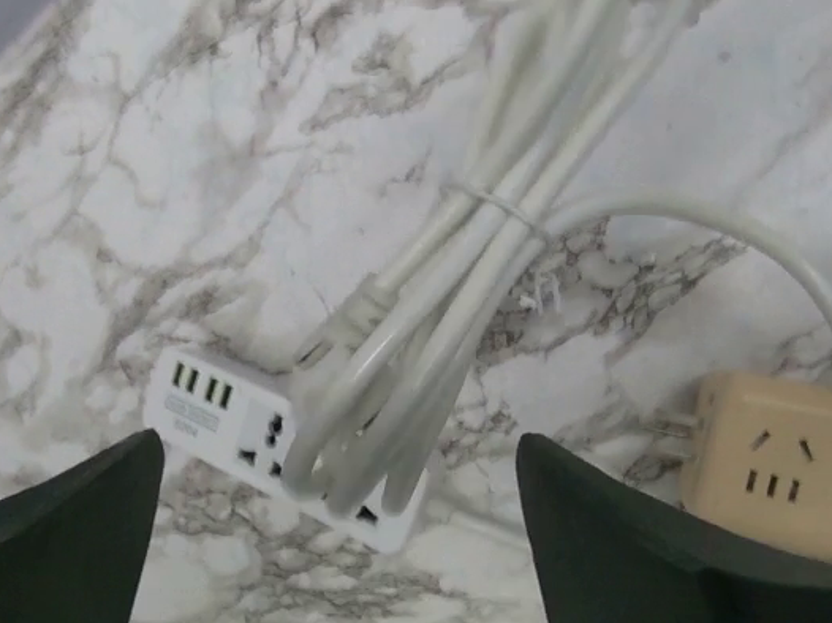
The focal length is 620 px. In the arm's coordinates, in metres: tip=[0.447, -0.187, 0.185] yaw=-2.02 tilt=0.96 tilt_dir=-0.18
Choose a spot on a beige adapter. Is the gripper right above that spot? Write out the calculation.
Beige adapter: at (782, 464)
Where the gripper would land: (471, 418)
Gap right in the image ≈ 0.117 m
Gap up in the image ≈ -0.012 m
Image right, in the arm's axes = (cos(yaw), sin(yaw)) = (cos(-2.02), sin(-2.02)) = (-0.434, -0.901)
Image up, in the arm's axes = (-sin(yaw), cos(yaw)) = (0.901, -0.434)
Move = gap right × image right + gap up × image up = 0.117 × (-0.434, -0.901) + (-0.012) × (0.901, -0.434) = (-0.062, -0.100) m
New position = tip + move = (0.447, -0.187) + (-0.062, -0.100) = (0.385, -0.287) m
Distance to move = √((-0.062)² + (-0.100)²) = 0.118 m
Lined up (within 0.02 m)? 0.118 ≥ 0.02, so no
